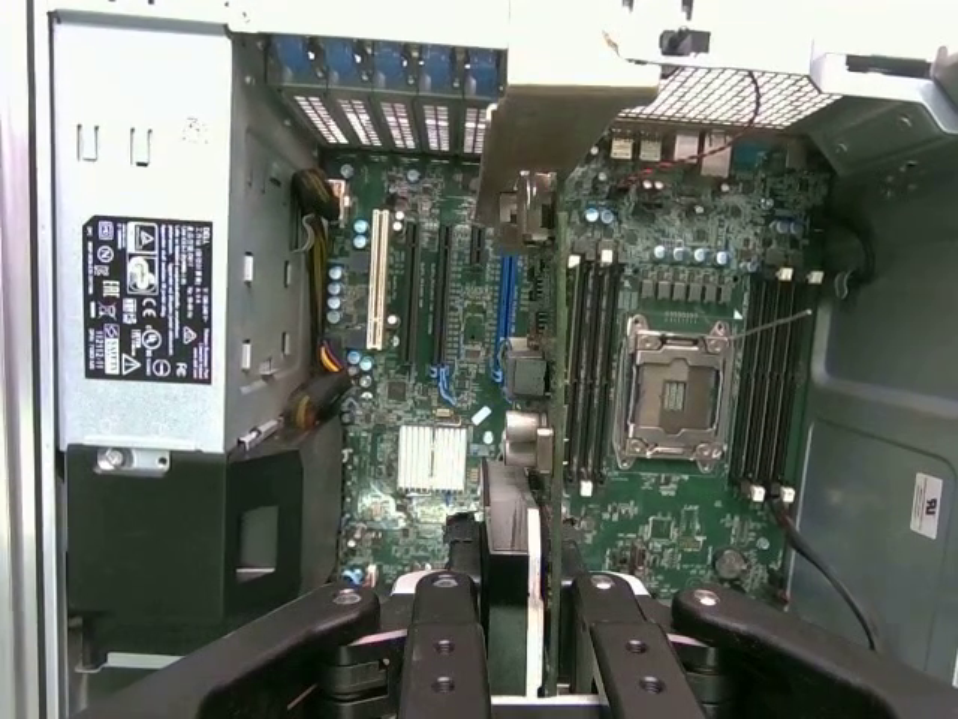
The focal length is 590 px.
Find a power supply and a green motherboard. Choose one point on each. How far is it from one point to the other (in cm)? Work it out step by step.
Power supply: pixel (150, 298), depth ≈ 23.1 cm
Green motherboard: pixel (448, 376), depth ≈ 38.3 cm
Gap in the image plane ≈ 11.5 cm
Depth gap = 38.3 - 23.1 = 15.2 cm
Straight-line distance = √(gap in the image plane² + depth gap²) = √(11.5² + 15.2²) = 19.1 cm
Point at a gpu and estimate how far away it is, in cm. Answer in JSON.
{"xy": [509, 548], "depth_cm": 12.0}
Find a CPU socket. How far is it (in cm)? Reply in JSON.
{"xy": [675, 391], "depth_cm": 38.8}
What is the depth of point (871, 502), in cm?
32.9
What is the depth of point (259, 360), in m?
0.28
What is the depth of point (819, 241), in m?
0.38
